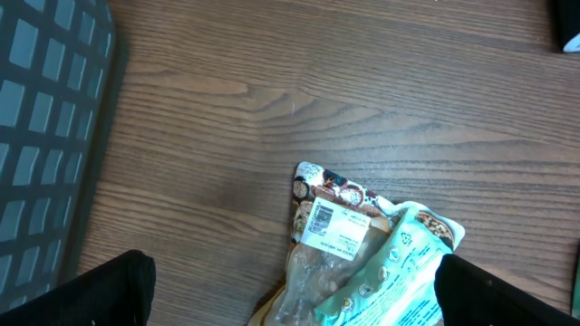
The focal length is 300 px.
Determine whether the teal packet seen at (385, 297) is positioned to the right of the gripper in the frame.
Yes.
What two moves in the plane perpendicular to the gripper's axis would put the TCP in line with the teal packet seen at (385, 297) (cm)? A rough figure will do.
Right 7 centimeters, down 12 centimeters.
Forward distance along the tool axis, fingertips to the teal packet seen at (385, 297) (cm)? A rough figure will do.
8 centimeters.
